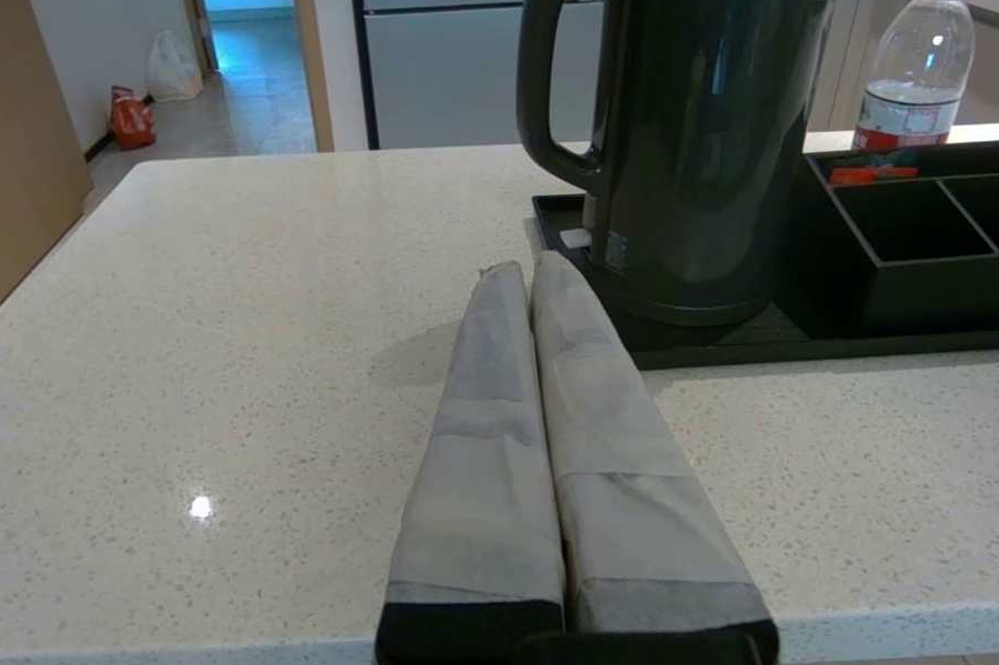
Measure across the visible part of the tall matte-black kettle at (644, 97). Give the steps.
Physical size: about 18.3 cm
Edges: (518, 70), (804, 132)
Size in the image = sqrt((804 - 518)^2 + (132 - 70)^2) = 293 px
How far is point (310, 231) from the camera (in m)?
0.655
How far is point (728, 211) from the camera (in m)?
0.464
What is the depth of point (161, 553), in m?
0.365
